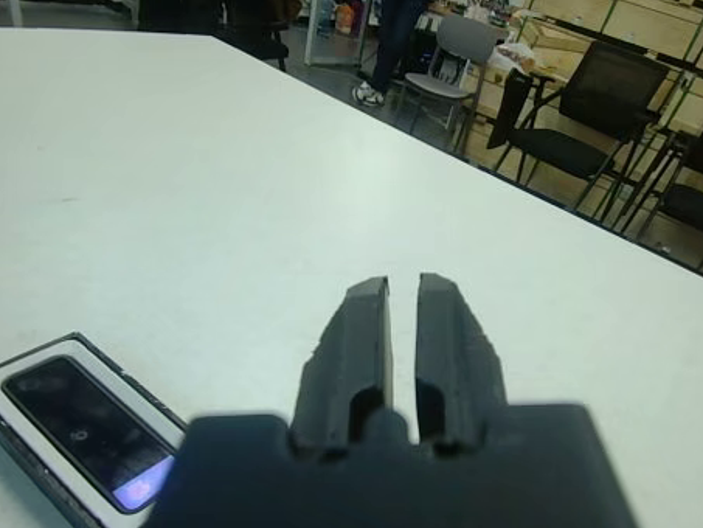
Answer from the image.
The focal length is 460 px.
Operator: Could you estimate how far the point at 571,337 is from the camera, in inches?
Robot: ~13.6 inches.
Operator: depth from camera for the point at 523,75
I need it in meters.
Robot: ~2.098 meters.
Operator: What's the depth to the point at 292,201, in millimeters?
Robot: ~445 millimeters.
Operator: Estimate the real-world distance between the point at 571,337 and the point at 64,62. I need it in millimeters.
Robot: ~667 millimeters.
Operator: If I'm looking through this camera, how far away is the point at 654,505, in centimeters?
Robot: ~23.0 centimeters.
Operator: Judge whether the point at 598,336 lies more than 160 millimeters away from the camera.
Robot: Yes.
